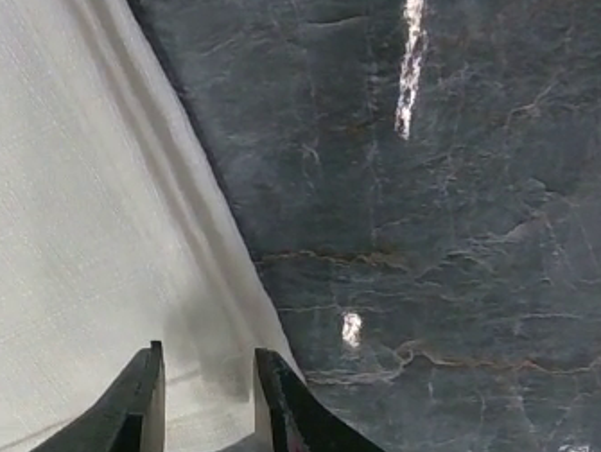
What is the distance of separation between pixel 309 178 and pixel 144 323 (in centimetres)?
5.2

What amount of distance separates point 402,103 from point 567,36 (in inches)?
1.22

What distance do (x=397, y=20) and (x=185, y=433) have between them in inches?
4.21

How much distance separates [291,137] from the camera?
0.144 metres

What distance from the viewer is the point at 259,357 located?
0.451 feet

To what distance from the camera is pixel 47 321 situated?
0.525 feet

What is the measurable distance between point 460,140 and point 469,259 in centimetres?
2.6

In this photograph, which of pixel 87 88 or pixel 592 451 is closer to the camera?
pixel 87 88

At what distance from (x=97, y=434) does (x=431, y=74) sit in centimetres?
9.0

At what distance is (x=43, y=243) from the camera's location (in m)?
0.152

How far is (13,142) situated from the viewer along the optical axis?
14.3cm

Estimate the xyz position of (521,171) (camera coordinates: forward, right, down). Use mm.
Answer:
(146, 43, -11)

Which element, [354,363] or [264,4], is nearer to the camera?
[264,4]

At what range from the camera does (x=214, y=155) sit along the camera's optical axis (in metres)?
0.145

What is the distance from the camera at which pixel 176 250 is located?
0.153 meters

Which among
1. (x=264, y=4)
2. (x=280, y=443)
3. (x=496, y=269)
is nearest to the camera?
(x=280, y=443)

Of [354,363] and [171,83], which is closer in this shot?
[171,83]

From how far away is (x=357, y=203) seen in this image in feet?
0.490

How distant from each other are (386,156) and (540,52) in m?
0.033

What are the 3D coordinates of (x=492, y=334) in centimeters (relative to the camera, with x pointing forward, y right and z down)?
(16.2, 4.3, 2.5)

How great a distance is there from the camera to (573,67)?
13.8 centimetres

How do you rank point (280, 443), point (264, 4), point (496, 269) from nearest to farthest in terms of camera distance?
point (280, 443) → point (264, 4) → point (496, 269)

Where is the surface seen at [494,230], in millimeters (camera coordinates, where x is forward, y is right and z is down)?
(151, 40, 1)
